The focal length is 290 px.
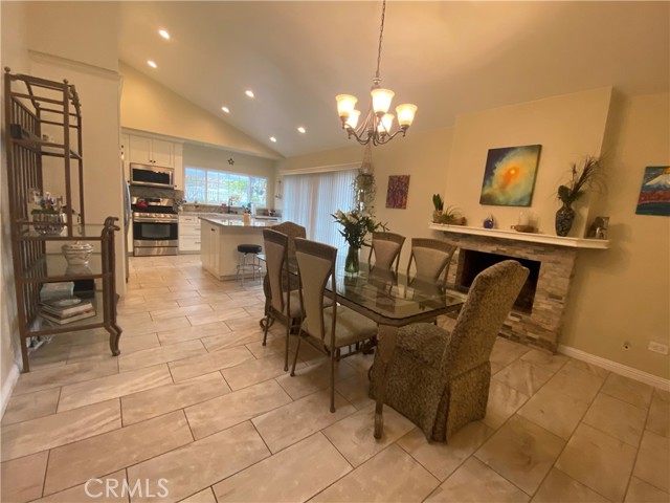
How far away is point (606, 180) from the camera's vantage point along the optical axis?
108 inches

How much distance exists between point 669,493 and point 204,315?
3668 mm

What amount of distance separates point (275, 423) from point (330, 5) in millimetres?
3528

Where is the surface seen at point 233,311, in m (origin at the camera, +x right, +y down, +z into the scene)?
(-1.19, 0.71, 3.40)

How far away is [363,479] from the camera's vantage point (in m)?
1.44

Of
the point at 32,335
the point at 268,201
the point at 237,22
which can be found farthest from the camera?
the point at 268,201

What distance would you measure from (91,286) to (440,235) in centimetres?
396

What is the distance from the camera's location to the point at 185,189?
6914 millimetres

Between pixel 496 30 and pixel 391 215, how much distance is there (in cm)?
268

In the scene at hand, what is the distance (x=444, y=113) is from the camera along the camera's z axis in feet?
12.2

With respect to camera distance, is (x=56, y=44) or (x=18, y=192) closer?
(x=18, y=192)

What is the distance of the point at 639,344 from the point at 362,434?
9.04ft

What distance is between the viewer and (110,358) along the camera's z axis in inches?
89.9

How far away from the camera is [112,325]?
7.64 ft

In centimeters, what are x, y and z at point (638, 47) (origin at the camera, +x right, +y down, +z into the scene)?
(233, -157, 223)

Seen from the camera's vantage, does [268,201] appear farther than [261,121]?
Yes

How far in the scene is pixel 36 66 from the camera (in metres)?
2.76

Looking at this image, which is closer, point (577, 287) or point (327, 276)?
point (327, 276)

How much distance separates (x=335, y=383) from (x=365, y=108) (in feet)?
11.7

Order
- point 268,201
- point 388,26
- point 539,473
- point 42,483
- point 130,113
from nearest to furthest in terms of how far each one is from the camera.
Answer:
point 42,483, point 539,473, point 388,26, point 130,113, point 268,201

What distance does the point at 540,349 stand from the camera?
305cm

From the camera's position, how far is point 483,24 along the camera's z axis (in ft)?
8.00

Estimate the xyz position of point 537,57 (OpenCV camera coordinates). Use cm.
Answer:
(180, -172, 257)
